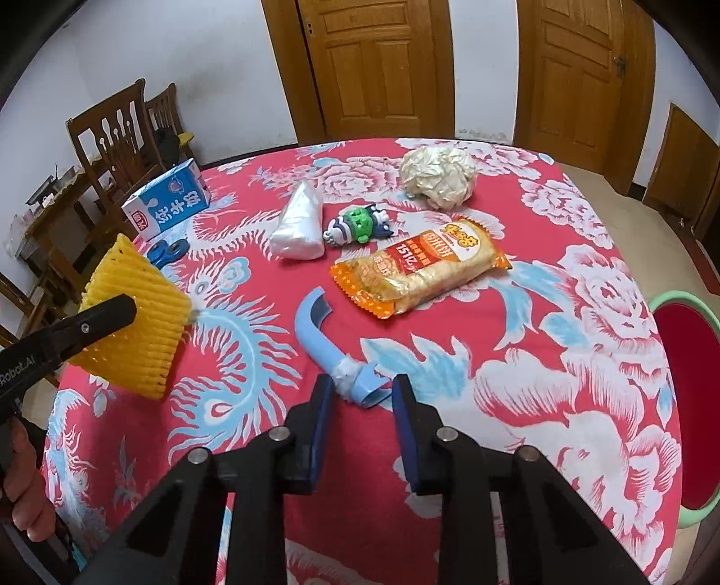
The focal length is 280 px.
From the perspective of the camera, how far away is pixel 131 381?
0.401ft

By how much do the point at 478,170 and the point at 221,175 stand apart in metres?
0.358

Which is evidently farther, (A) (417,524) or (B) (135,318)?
(B) (135,318)

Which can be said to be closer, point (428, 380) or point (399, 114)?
point (428, 380)

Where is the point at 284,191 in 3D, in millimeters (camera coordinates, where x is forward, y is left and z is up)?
(268, 82, 130)

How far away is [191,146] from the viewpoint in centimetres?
157.5

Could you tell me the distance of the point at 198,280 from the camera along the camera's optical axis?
203mm

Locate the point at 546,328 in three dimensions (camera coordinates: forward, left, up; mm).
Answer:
(133, -106, -9)

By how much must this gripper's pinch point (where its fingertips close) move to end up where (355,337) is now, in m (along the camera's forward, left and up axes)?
(0.021, 0.004, 0.023)

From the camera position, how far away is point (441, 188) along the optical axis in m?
0.187

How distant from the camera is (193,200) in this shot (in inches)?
10.63

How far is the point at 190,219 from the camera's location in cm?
27.7

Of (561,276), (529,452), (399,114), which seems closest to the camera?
(529,452)

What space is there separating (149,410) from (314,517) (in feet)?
0.433

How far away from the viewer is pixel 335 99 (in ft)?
4.741

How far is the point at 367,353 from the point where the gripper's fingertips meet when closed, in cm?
2.1

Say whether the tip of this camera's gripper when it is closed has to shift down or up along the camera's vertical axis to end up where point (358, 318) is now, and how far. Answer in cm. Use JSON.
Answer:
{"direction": "up", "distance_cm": 3.3}

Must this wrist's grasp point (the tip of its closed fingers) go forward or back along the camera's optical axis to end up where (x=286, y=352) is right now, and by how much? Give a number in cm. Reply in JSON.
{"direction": "forward", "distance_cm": 2.2}

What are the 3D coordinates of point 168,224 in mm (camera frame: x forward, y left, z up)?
(275, 245, 112)

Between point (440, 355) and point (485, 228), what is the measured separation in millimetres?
116

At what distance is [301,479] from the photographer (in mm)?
66

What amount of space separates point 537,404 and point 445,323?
6.7cm

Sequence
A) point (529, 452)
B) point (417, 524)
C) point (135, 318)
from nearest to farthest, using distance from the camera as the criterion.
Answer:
1. point (529, 452)
2. point (417, 524)
3. point (135, 318)

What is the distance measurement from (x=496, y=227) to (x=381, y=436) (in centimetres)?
17.1

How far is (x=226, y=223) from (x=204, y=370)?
0.546 ft

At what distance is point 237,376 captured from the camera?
14.6cm

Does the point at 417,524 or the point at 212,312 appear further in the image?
the point at 212,312
